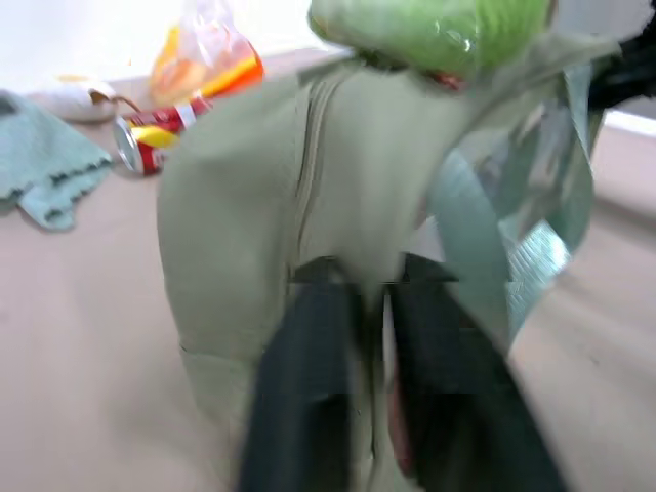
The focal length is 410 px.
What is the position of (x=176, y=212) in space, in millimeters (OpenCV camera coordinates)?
(-48, -11, 127)

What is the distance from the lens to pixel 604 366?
0.224m

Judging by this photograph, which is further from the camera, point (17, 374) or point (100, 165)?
point (100, 165)

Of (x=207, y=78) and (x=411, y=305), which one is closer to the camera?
(x=411, y=305)

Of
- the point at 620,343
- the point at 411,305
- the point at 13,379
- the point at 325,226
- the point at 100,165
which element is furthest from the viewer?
the point at 100,165

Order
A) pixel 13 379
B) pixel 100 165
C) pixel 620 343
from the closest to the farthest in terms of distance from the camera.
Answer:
1. pixel 13 379
2. pixel 620 343
3. pixel 100 165

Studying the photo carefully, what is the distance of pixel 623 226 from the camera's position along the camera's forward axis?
342mm

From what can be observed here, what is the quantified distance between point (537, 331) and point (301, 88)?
207mm

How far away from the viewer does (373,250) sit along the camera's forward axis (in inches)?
3.75

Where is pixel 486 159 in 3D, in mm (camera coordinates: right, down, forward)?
(59, -33, 152)

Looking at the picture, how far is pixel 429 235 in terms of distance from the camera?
11.9 centimetres

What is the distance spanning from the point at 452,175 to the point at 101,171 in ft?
1.097

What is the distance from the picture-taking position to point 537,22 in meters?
0.113

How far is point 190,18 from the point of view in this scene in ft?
1.256

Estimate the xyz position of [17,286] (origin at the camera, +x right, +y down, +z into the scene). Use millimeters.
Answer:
(-196, 25, 249)

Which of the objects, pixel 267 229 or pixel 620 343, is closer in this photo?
pixel 267 229

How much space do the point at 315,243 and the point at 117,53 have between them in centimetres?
59.5

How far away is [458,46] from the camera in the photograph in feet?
0.369

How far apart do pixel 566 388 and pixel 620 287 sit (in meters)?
0.112

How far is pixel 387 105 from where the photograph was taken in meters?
0.113

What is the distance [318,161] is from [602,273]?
0.886ft

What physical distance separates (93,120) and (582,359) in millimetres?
487

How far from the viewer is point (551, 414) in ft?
0.655
